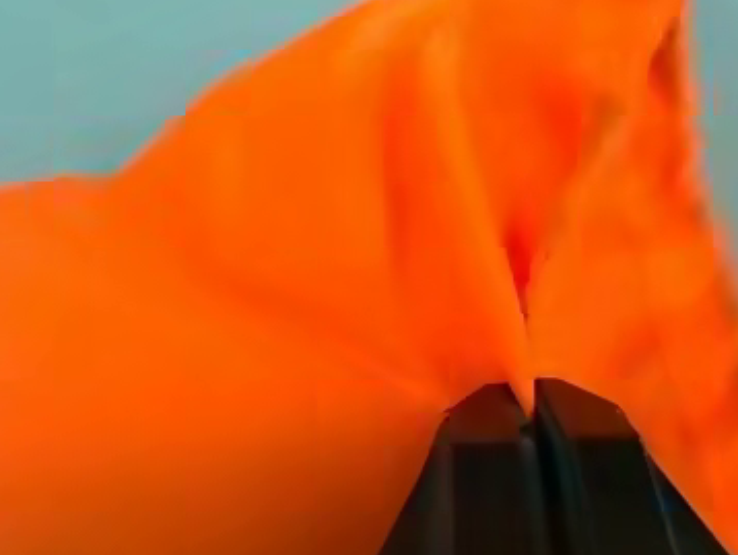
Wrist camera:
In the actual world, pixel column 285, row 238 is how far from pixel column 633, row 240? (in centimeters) Approximately 5.0 centimeters
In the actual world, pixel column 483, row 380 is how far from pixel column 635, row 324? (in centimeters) Approximately 2.5 centimeters
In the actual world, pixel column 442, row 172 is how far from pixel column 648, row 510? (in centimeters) Approximately 6.1 centimeters
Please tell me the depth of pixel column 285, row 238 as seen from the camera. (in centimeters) Approximately 11.9 centimeters
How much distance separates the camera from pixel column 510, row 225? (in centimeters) Approximately 11.2 centimeters
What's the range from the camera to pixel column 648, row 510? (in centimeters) Approximately 6.5 centimeters
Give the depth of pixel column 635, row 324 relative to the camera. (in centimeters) Approximately 11.0 centimeters
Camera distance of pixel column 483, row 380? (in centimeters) Approximately 10.1 centimeters
